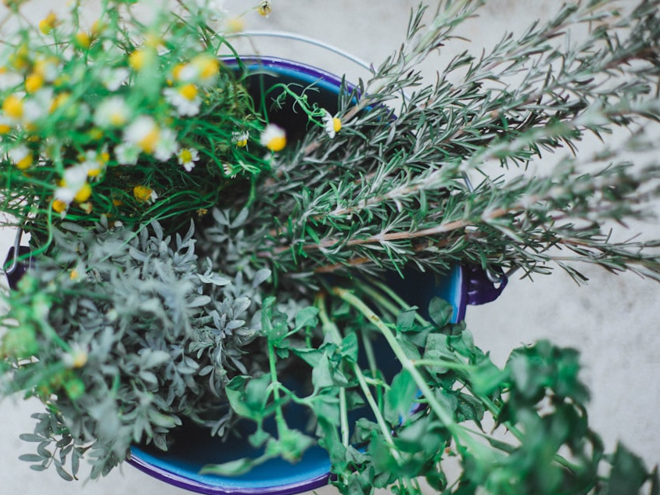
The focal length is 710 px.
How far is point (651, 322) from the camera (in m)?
0.644
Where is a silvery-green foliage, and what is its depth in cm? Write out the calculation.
Pixel: (135, 337)
Edge pixels: (34, 433), (267, 271)
Size in the image = √((267 - 34)² + (433 - 271)²) = 284 px
Real size ≈ 16.4 cm
Depth = focal length · real size / size in the image = 710 · 16.4 / 284 = 41.0 cm
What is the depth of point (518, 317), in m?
0.636
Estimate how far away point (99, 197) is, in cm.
45.0
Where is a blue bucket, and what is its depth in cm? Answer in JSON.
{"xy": [316, 457], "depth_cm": 48.8}
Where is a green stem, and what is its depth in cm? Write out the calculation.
Pixel: (403, 361)
Edge pixels: (340, 288), (459, 446)
Size in the image = √((459 - 340)² + (446 - 288)²) = 198 px
Real size ≈ 11.4 cm
Depth = focal length · real size / size in the image = 710 · 11.4 / 198 = 40.9 cm
